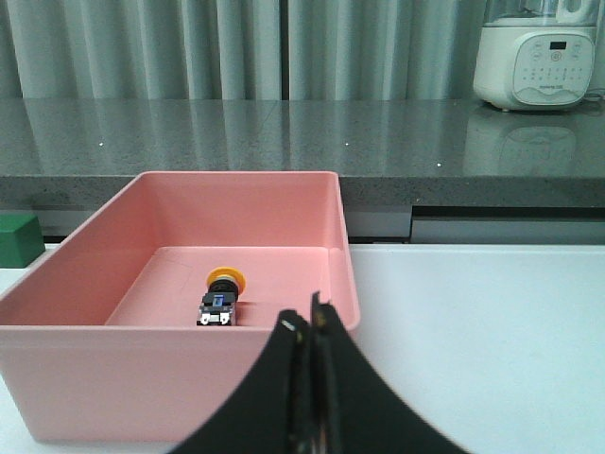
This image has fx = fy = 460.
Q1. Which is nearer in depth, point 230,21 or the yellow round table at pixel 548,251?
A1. Not in view.

Q2. how far away is point 112,17 from point 602,76
Use cm. Digits only.
A2. 114.1

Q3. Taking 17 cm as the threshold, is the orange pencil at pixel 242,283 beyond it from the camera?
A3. Not found.

Q4. Calculate the distance from point 434,274 to point 572,291. Use cm. Digits only.
A4. 14.1

